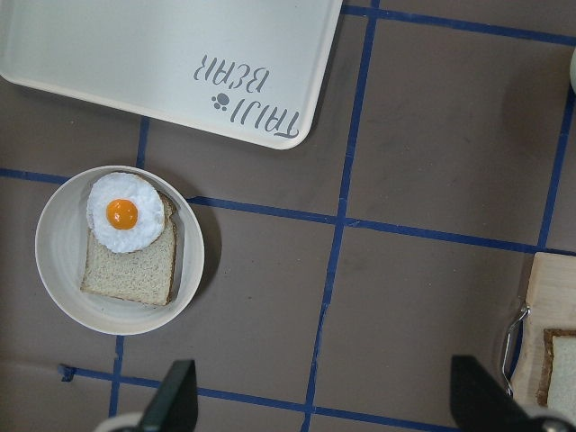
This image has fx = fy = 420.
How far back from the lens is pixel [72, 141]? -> 498 millimetres or so.
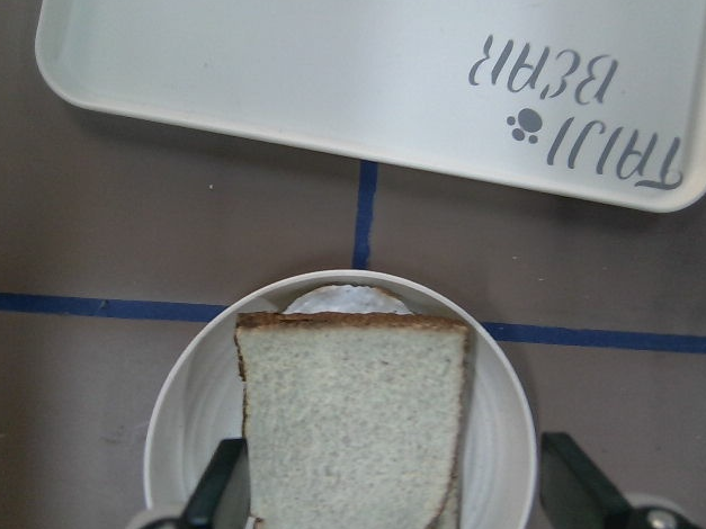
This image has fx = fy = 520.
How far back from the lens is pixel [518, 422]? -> 274 millimetres or so.
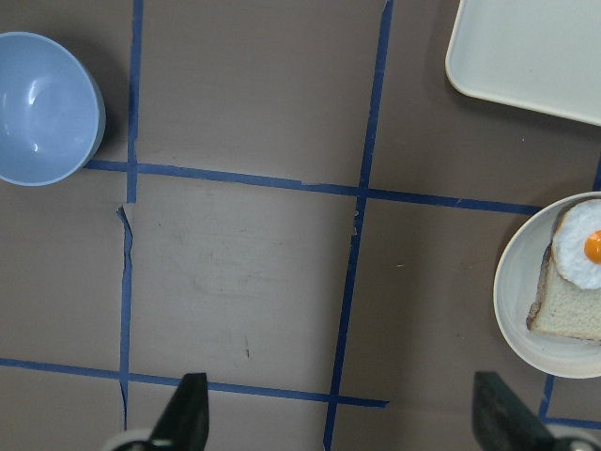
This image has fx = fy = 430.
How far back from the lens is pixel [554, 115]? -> 433 millimetres or so.
